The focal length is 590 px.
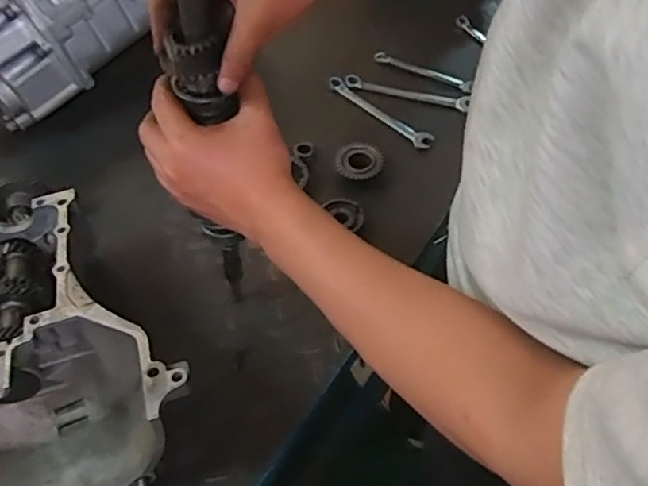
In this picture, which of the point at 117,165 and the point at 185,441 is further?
the point at 117,165

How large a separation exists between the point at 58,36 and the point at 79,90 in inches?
3.00

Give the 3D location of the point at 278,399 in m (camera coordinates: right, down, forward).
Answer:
(-0.047, 0.161, 0.608)

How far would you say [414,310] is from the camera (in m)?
0.363

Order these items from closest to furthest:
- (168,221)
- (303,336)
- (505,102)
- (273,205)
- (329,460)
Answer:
(505,102) → (273,205) → (303,336) → (168,221) → (329,460)

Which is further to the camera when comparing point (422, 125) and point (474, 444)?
point (422, 125)

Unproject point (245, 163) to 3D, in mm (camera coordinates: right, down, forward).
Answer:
(-55, -57, 420)

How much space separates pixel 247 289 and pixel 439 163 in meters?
0.301

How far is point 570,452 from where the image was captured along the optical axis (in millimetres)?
239

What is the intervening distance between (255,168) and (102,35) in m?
0.528

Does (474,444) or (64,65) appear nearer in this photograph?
(474,444)

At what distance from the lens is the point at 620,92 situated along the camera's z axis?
184 millimetres

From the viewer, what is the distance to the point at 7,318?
1.938ft

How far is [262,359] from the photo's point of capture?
24.98 inches

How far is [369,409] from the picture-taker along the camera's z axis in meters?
1.035

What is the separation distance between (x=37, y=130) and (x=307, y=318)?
1.579 feet

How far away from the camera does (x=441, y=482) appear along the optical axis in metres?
0.668

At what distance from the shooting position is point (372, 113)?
849mm

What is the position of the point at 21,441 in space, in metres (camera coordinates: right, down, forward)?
(-0.299, 0.197, 0.587)

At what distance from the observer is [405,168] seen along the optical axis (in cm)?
77.5

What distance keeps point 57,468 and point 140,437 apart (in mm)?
107

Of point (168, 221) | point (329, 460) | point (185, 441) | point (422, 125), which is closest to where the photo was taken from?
point (185, 441)

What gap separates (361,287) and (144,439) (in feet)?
0.888
